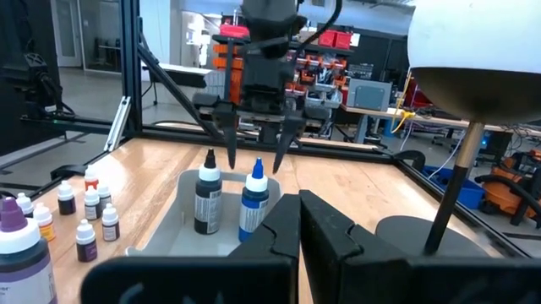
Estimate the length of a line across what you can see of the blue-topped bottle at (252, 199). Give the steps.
Real span ≈ 3.3 cm
Endpoints: (241, 198), (267, 201)
Apparent span = √((267 − 241)² + (201 − 198)²) = 26 px
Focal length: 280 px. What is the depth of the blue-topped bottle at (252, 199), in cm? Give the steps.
Distance from the camera = focal length × real span / apparent span = 280 × 3.3 / 26 = 35.5 cm
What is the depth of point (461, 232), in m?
0.47
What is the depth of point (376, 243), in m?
0.06
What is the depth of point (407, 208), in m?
0.53
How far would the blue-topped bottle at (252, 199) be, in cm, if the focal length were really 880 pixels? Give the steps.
Distance from the camera = focal length × real span / apparent span = 880 × 3.3 / 26 = 111.7 cm
